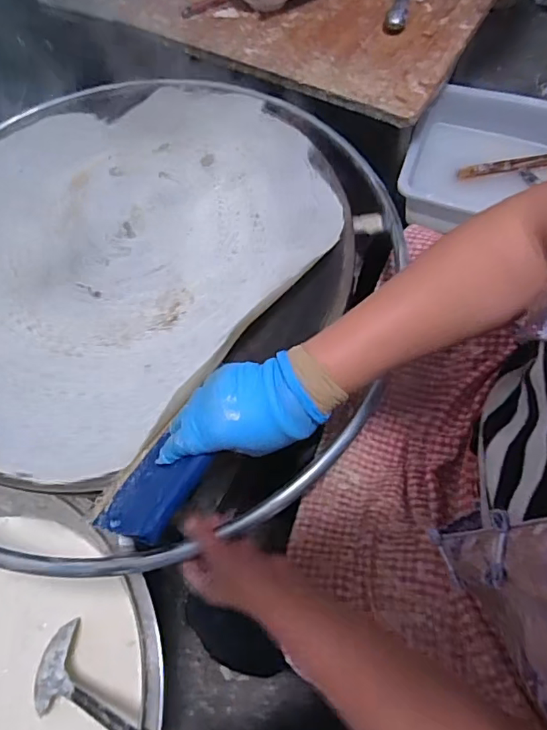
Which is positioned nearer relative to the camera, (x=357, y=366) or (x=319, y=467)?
(x=357, y=366)

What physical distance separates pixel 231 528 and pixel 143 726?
0.249 meters

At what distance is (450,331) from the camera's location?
38.5 cm

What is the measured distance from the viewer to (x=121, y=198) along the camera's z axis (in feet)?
2.111

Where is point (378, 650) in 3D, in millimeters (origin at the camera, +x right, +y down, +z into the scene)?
(77, 206, 409)

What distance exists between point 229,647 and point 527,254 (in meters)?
0.517

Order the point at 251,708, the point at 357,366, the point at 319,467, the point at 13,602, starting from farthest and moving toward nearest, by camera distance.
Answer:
the point at 251,708
the point at 13,602
the point at 319,467
the point at 357,366

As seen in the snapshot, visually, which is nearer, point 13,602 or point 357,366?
point 357,366

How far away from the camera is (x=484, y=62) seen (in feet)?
4.895

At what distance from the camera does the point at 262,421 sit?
0.394 meters

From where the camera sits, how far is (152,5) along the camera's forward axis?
0.846m

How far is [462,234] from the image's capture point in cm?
38.2

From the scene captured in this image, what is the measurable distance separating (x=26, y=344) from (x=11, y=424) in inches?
3.62

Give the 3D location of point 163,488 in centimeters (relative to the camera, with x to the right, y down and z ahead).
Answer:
(-9.2, 9.5, 43.3)

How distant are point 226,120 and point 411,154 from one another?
0.333 m

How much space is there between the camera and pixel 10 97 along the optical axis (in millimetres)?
1005

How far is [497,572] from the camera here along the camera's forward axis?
283 millimetres

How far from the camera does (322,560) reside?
55.9cm

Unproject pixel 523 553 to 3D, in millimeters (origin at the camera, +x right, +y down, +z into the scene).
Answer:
(126, 91, 274)

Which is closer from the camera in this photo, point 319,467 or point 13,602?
point 319,467

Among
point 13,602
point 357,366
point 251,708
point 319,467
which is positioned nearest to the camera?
point 357,366

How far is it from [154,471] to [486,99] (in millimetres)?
862

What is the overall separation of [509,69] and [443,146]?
2.794 ft
